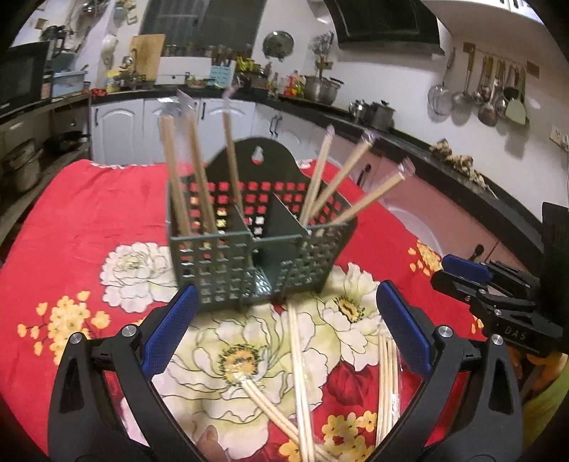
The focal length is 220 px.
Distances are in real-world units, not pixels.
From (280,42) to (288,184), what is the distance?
213.0 centimetres

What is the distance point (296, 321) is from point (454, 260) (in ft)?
0.589

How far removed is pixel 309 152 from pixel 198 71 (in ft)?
4.923

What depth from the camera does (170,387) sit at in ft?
0.420

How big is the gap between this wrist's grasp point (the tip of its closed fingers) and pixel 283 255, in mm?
75

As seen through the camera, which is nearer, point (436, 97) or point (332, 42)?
point (436, 97)

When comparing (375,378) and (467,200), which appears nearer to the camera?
(375,378)

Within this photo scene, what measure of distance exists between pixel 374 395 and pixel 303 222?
0.207 metres

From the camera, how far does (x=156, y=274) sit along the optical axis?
22.2 centimetres

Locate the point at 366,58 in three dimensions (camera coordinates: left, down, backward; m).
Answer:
(-0.572, -1.162, -1.106)

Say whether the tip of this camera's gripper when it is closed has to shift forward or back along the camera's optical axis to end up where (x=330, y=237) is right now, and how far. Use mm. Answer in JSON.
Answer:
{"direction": "forward", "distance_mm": 82}

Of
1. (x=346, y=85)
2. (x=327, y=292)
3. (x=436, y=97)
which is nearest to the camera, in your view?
(x=327, y=292)

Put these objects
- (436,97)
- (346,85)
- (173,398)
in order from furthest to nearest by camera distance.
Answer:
(346,85)
(436,97)
(173,398)

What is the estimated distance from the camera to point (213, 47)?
1438 mm

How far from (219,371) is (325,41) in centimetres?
221.3

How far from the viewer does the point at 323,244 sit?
215 mm

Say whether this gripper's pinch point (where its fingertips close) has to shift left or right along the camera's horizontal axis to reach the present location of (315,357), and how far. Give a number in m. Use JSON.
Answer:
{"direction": "right", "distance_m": 0.031}

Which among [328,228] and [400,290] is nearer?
[328,228]

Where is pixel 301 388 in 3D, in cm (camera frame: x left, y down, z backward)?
(-1.5, 14.5, -15.7)

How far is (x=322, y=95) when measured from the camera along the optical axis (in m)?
1.172

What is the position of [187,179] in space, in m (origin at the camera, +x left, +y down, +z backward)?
(0.088, -0.043, -0.183)

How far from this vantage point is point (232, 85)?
1.664 meters

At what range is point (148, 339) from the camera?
62mm

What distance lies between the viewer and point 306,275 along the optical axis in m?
0.240

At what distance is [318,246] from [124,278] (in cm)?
22.4

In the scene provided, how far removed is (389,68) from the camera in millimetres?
971

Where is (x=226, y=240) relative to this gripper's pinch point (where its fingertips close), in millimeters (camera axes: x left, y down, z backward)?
(43, -24, -29)
